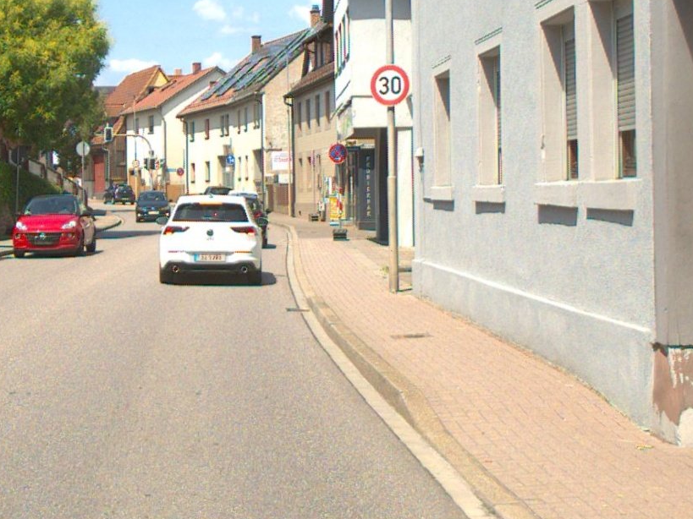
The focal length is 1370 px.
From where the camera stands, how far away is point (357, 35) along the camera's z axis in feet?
118

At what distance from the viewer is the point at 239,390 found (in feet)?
35.9

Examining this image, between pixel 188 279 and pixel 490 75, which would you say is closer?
pixel 490 75

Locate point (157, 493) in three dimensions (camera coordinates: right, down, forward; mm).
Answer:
(-1014, 1197, 7333)

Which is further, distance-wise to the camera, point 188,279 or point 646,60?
point 188,279

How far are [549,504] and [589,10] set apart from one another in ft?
14.6

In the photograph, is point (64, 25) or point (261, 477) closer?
point (261, 477)

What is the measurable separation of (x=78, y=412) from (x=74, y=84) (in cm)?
3646

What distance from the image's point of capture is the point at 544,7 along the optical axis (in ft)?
38.3

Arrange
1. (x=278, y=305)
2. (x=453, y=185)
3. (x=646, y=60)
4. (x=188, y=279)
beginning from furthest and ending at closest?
(x=188, y=279), (x=278, y=305), (x=453, y=185), (x=646, y=60)

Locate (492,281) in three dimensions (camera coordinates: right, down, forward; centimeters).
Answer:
(144, 20, 1392)

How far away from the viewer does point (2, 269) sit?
28.1 metres

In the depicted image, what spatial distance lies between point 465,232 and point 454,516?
883 centimetres

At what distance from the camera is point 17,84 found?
1709 inches

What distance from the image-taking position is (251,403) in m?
10.3

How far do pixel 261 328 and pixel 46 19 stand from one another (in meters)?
32.9

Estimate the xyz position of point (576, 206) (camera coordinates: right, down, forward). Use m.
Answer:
(1.76, -0.39, 10.86)

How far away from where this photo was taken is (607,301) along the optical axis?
1020cm

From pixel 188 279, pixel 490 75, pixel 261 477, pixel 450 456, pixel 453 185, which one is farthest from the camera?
pixel 188 279

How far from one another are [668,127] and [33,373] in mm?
5764

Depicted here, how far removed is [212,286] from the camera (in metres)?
22.1

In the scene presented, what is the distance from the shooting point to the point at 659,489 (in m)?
7.40

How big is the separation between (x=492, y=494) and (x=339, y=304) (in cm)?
991
